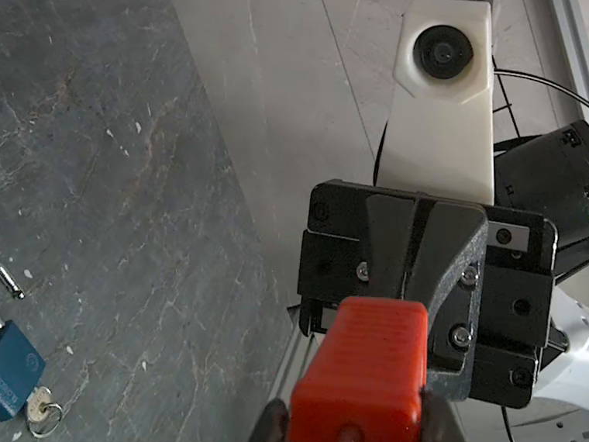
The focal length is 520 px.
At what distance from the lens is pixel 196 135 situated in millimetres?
638

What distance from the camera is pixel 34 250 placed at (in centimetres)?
37.7

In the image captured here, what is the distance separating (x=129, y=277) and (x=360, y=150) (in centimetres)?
37.8

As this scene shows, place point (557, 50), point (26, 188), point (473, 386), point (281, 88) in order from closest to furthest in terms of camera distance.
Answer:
point (473, 386) < point (26, 188) < point (557, 50) < point (281, 88)

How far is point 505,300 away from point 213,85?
61.1 cm

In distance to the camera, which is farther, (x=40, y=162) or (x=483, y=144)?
(x=40, y=162)

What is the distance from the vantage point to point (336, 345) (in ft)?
0.324

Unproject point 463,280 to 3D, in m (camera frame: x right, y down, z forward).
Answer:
(0.062, 0.019, 0.186)

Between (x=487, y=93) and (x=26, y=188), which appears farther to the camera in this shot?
(x=26, y=188)

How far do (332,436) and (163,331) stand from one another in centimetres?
42.6

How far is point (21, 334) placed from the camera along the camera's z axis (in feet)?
1.113

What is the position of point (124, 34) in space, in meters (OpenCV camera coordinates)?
(-0.172, -0.182, 0.538)

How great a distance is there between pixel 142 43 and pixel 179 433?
0.364 meters

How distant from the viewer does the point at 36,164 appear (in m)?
0.394

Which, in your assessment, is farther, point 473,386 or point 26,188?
point 26,188

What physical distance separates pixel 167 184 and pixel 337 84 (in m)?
0.281

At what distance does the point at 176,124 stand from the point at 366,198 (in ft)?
1.436

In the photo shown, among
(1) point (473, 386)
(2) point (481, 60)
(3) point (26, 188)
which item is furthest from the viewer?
(3) point (26, 188)

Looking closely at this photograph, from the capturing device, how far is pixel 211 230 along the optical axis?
61.3 centimetres

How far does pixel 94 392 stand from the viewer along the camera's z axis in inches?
15.77

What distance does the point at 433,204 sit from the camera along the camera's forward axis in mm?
187

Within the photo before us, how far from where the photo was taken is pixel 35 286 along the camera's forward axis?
373 millimetres

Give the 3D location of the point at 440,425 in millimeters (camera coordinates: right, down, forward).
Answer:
(23, 28, 82)
